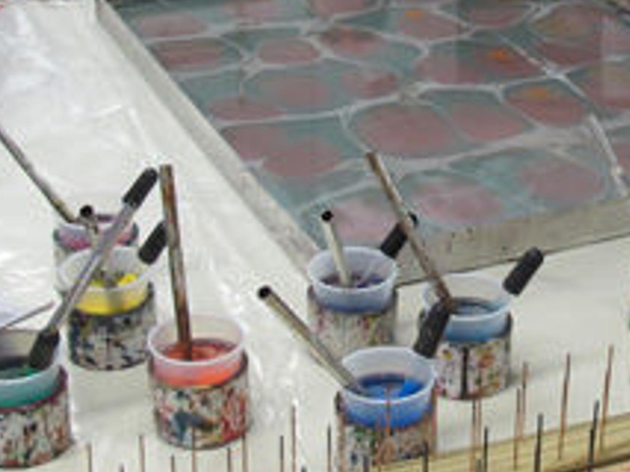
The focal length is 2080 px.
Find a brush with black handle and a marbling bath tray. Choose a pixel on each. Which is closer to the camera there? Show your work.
Brush with black handle: pixel (90, 269), depth ≈ 157.3 cm
Marbling bath tray: pixel (463, 101), depth ≈ 210.2 cm
Compare the depths: 157.3 < 210.2
Closer to the camera: brush with black handle
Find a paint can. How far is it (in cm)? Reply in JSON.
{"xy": [13, 404], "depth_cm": 154.4}
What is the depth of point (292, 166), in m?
1.95
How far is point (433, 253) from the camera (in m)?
1.80
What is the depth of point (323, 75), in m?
2.15
